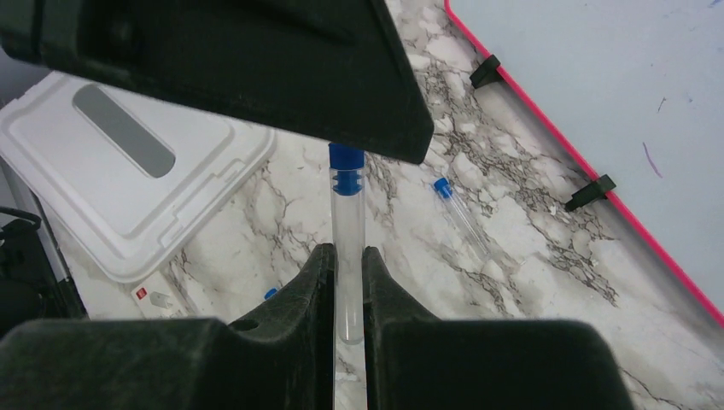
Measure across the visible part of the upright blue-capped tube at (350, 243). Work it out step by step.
Real size ~ 1.2 cm
Edge pixels: (334, 244), (364, 243)
Apparent size = sqrt((364 - 334)**2 + (244 - 243)**2) = 30 px
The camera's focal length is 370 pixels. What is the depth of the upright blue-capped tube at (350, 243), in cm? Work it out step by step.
Depth = focal length * real size / apparent size = 370 * 1.2 / 30 = 14.8 cm
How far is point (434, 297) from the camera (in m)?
0.318
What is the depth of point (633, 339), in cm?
29.1
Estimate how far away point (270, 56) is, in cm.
7.8
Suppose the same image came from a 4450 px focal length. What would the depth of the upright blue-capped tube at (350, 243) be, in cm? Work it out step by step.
Depth = focal length * real size / apparent size = 4450 * 1.2 / 30 = 178.0 cm
